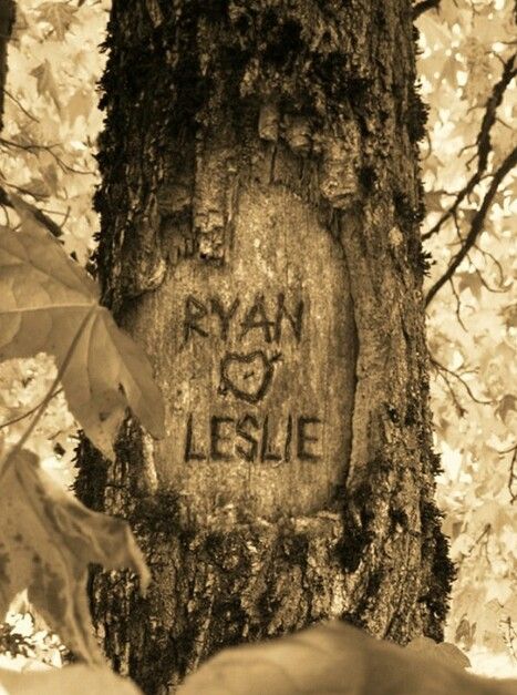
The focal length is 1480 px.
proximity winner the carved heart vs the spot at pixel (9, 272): the spot at pixel (9, 272)
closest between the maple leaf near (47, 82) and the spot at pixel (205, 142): the spot at pixel (205, 142)
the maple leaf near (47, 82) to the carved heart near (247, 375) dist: 1.73 m
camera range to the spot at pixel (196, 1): 1.55 m
